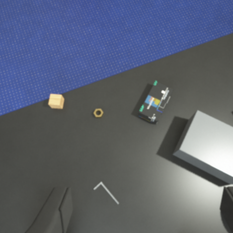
Input: Depth of the hex key located at column 107, row 191 from the viewer (cm)? Reply in plain English.
Output: Roughly 39.1 centimeters.
Input: Quick one: depth of the box located at column 155, row 102 (cm)? Reply in plain English.
Output: About 41.8 centimeters from the camera.
Input: does pixel column 131, row 227 sit closer to the lens than pixel column 101, row 95 does
Reply YES or NO.
Output: YES
Input: how far is it pixel column 131, row 227 to the nut located at column 96, row 111
Report lengths in cm. Reply in plain English.
Output: Approximately 21.7 centimeters.
Input: Give me the range from the camera to pixel column 13, row 19. Report lengths in cm. Reply in plain English.
Output: Estimated at 152.5 centimeters.
Input: Give me the range from the camera to the nut located at column 96, row 111. Report lengths in cm. Reply in plain English.
Output: Its depth is about 43.6 centimeters.
Input: What's the distance from my viewpoint to the block located at column 56, row 101 (cm)? Reply in plain English.
Output: Close to 42.9 centimeters.
Input: Pixel column 107, row 83 is how far from the camera (cm)? Reply in plain English.
Output: 46.0 centimeters from the camera.
